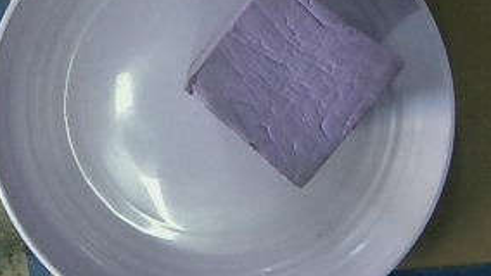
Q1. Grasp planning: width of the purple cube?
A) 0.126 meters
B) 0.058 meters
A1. B)

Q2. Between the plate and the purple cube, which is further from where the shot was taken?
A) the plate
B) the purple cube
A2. A)

